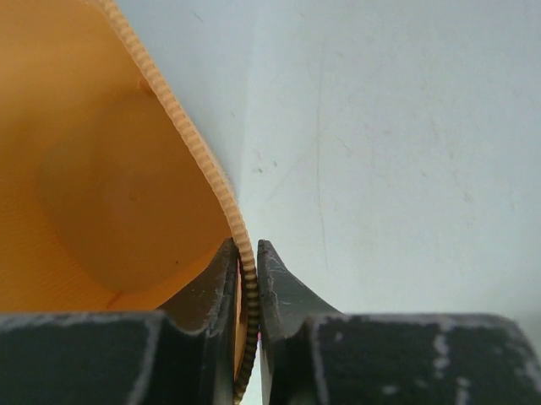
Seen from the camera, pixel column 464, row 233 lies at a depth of 418 mm.
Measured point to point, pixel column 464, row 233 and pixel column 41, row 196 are 426 mm apart.
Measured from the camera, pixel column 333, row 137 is 413 mm away.
